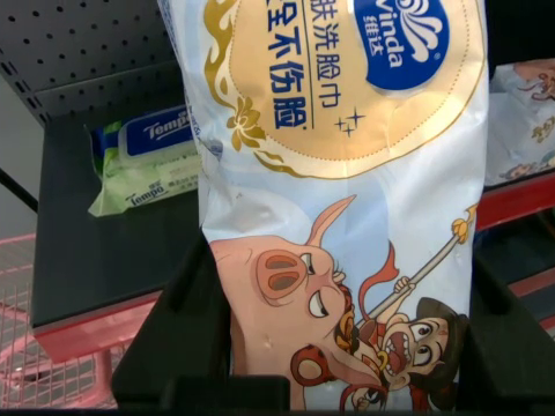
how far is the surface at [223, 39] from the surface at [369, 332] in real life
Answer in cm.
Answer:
The actual distance between the surface at [369, 332] and the surface at [223, 39] is close to 7.5 cm.
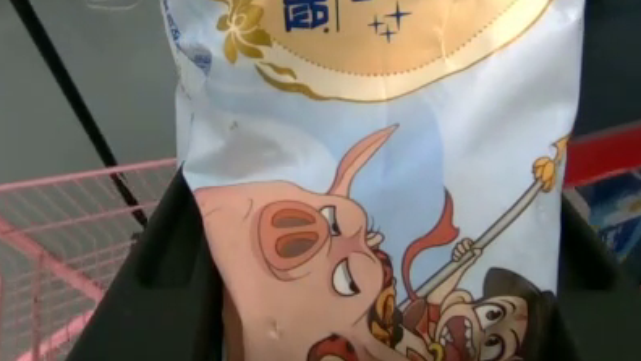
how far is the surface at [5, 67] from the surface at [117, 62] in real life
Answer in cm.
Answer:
The actual distance between the surface at [117, 62] and the surface at [5, 67] is close to 41.5 cm.
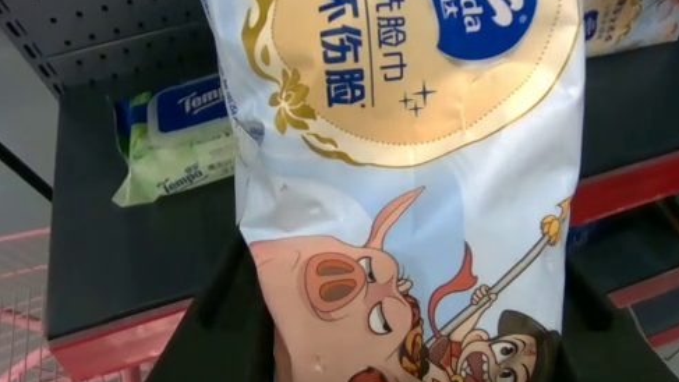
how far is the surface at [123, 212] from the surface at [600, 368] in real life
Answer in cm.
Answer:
The actual distance between the surface at [600, 368] and the surface at [123, 212] is close to 40.4 cm.
